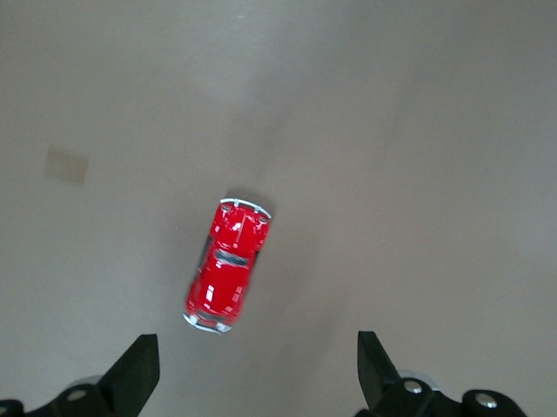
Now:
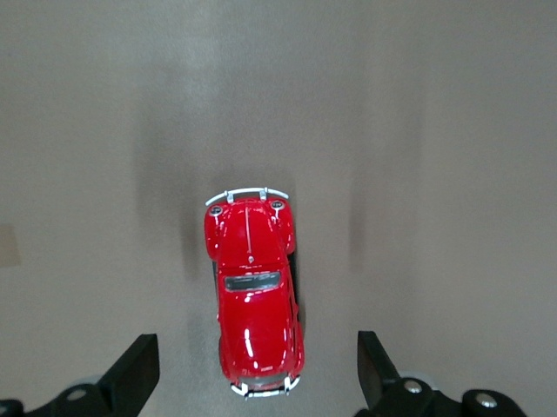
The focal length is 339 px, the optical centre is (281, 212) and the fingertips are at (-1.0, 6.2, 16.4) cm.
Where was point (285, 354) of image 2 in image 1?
[228, 309]
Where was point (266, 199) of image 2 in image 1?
[257, 213]
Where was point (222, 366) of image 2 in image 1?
[189, 300]
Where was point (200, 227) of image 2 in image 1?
[210, 212]
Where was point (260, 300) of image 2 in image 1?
[229, 270]
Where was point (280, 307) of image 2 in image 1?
[238, 280]
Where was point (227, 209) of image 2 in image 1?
[232, 210]
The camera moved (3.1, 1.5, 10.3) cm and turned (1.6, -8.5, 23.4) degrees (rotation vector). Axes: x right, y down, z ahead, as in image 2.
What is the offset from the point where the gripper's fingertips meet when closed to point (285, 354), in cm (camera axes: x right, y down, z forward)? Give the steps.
Same point in image 1: (228, 309)
Lens distortion: small
With the camera's turn undone = (228, 309) rotated by (-1.6, 8.5, -23.4) degrees = (322, 322)
Shift in x = 322 - 285 = 37 px
Pixels from centre = 322 - 281 = 41 px
Depth = (focal length * move right - pixels from centre * move ahead) / shift = (339 * 3.1 - 41 * 10.3) / 37 = (1050.9 - 422.3) / 37 = 628.6 / 37 = 17.0 cm
Right of the camera = (x - centre x) * depth / focal length = (285 - 281) * 17.0 / 339 = 0.2 cm
Down from the camera = (y - centre y) * depth / focal length = (354 - 212) * 17.0 / 339 = 7.1 cm
Offset = (right, down, depth) - fingertips = (0.2, 7.1, 17.0) - (-1.0, 6.2, 16.4) = (1.2, 0.9, 0.6) cm
Between the fingers? maybe
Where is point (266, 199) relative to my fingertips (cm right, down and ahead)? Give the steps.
Same point in image 1: (257, 213)
Lens distortion: small
With the camera's turn undone = (257, 213) rotated by (-1.6, 8.5, -23.4) degrees = (310, 222)
Shift in x = 310 - 266 = 44 px
Pixels from centre = 310 - 281 = 29 px
Depth = (focal length * move right - pixels from centre * move ahead) / shift = (339 * 3.1 - 29 * 10.3) / 44 = (1050.9 - 298.7) / 44 = 752.2 / 44 = 17.1 cm
Right of the camera = (x - centre x) * depth / focal length = (266 - 281) * 17.1 / 339 = -0.8 cm
Down from the camera = (y - centre y) * depth / focal length = (199 - 212) * 17.1 / 339 = -0.7 cm
Offset = (right, down, depth) - fingertips = (-0.8, -0.7, 17.1) - (-1.0, 6.2, 16.4) = (0.2, -6.9, 0.7) cm
Between the fingers? no
